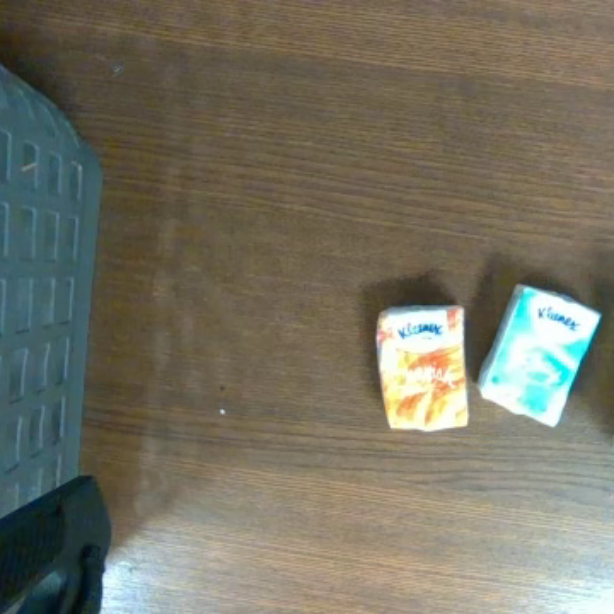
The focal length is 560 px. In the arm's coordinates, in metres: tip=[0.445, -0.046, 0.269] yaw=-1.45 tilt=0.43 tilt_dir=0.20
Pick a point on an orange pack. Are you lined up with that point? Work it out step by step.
Orange pack: at (420, 331)
Going straight down, the gripper lands at: (399, 353)
Gap right in the image ~ 0.012 m
Gap up in the image ~ 0.014 m
Image right, in the arm's axes = (cos(yaw), sin(yaw)) = (cos(-1.45), sin(-1.45)) = (0.121, -0.993)
Image up, in the arm's axes = (-sin(yaw), cos(yaw)) = (0.993, 0.121)
Move = gap right * image right + gap up * image up = 0.012 * (0.121, -0.993) + 0.014 * (0.993, 0.121) = (0.015, -0.010) m
Target = tip + move = (0.445, -0.046) + (0.015, -0.010) = (0.460, -0.056) m
Distance to move = sqrt(0.015**2 + (-0.010)**2) = 0.018 m
Lined up (within 0.02 m)? 0.018 < 0.02, so yes
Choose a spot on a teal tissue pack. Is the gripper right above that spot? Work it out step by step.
Teal tissue pack: at (548, 324)
Going straight down, the gripper lands at: (399, 353)
Gap right in the image ~ 0.090 m
Gap up in the image ~ 0.018 m
Image right, in the arm's axes = (cos(yaw), sin(yaw)) = (cos(-1.45), sin(-1.45)) = (0.121, -0.993)
Image up, in the arm's axes = (-sin(yaw), cos(yaw)) = (0.993, 0.121)
Move = gap right * image right + gap up * image up = 0.090 * (0.121, -0.993) + 0.018 * (0.993, 0.121) = (0.029, -0.087) m
Target = tip + move = (0.445, -0.046) + (0.029, -0.087) = (0.474, -0.133) m
Distance to move = sqrt(0.029**2 + (-0.087)**2) = 0.092 m
Lined up (within 0.02 m)? 0.092 >= 0.02, so no
